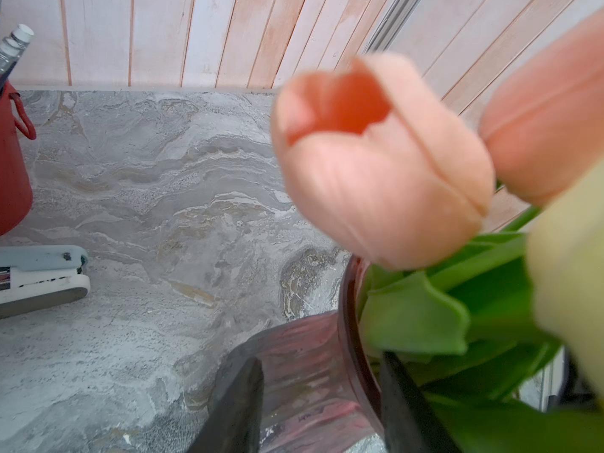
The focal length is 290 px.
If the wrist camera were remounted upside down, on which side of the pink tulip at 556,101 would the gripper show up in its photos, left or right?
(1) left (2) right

2

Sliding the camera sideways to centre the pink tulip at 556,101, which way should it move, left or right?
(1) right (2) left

1

